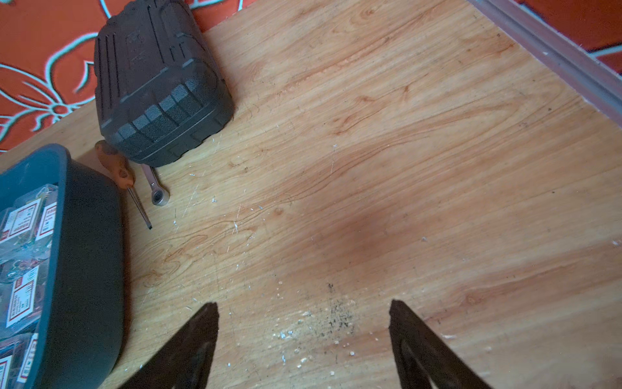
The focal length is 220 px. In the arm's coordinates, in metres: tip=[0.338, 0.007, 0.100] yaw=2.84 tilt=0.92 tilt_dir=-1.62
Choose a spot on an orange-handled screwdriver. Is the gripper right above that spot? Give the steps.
Orange-handled screwdriver: at (116, 168)
Going straight down, the gripper lands at: (339, 306)
Error right in the image ≈ -0.276 m
Error up in the image ≈ 0.143 m
Image right, in the arm's axes = (cos(yaw), sin(yaw)) = (cos(2.84), sin(2.84)) = (-0.955, 0.297)
Image up, in the arm's axes = (-sin(yaw), cos(yaw)) = (-0.297, -0.955)
Move = error right × image right + error up × image up = -0.276 × (-0.955, 0.297) + 0.143 × (-0.297, -0.955) = (0.221, -0.219) m
New position = tip + move = (0.338, 0.007) + (0.221, -0.219) = (0.559, -0.212) m
Length of the move = √(0.221² + (-0.219)²) = 0.311 m
Lined up (within 0.02 m)? 0.311 ≥ 0.02, so no
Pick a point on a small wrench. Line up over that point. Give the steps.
Small wrench: at (156, 188)
Going straight down, the gripper lands at: (339, 306)
Error right in the image ≈ -0.211 m
Error up in the image ≈ 0.113 m
Image right, in the arm's axes = (cos(yaw), sin(yaw)) = (cos(2.84), sin(2.84)) = (-0.955, 0.297)
Image up, in the arm's axes = (-sin(yaw), cos(yaw)) = (-0.297, -0.955)
Move = error right × image right + error up × image up = -0.211 × (-0.955, 0.297) + 0.113 × (-0.297, -0.955) = (0.168, -0.171) m
New position = tip + move = (0.338, 0.007) + (0.168, -0.171) = (0.506, -0.164) m
Length of the move = √(0.168² + (-0.171)²) = 0.240 m
Lined up before the move (within 0.02 m)? 0.240 ≥ 0.02, so no
